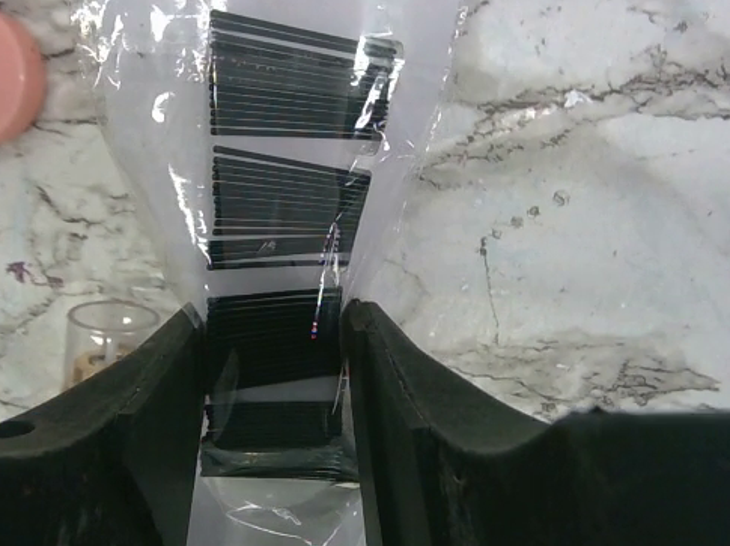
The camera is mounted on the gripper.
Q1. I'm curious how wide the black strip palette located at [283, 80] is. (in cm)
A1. Approx. 2.2 centimeters

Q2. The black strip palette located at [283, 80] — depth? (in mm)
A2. Approx. 124 millimeters

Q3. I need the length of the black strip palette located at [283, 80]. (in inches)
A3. Approx. 1.6 inches

